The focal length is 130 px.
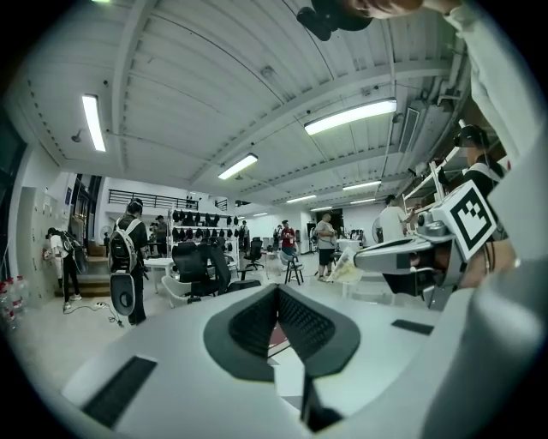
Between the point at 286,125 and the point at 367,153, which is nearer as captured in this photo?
the point at 286,125

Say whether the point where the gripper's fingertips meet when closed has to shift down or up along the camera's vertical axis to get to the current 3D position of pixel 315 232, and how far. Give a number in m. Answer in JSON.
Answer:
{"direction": "down", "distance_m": 0.257}

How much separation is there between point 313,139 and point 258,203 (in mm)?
3017

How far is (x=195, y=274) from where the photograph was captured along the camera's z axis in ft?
5.733

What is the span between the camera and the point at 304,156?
2.686m

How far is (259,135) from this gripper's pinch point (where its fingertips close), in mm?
2255

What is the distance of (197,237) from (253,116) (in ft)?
9.606

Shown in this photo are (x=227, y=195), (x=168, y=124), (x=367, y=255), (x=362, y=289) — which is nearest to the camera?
(x=367, y=255)

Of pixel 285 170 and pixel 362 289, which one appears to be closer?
pixel 362 289

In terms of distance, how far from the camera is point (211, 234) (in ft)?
10.925

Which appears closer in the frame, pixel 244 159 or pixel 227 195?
pixel 244 159

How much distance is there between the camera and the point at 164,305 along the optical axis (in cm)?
153.7

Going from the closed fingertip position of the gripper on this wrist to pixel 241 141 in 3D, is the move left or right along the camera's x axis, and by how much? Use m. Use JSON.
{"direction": "left", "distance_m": 0.523}

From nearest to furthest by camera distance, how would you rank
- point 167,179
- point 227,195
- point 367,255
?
point 367,255, point 167,179, point 227,195

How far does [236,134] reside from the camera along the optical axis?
1.934 m

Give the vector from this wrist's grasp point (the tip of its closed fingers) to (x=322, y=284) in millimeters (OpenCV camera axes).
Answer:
(1062, 1348, 2402)

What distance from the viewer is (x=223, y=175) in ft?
8.668

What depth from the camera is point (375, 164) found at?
110.01 inches

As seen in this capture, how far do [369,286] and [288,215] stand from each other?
12.753ft

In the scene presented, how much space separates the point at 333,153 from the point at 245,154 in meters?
1.928

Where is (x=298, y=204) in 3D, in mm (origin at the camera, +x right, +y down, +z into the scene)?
(932, -545, 4616)

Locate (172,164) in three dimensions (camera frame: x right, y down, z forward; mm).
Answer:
(-2389, -1318, 2478)

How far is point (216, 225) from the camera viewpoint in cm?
349.0

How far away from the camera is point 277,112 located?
4.780 feet

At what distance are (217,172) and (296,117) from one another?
2.412m

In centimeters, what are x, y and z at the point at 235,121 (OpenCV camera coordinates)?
(-57.5, -149.8, 164.6)

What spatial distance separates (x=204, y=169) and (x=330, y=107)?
2.854m
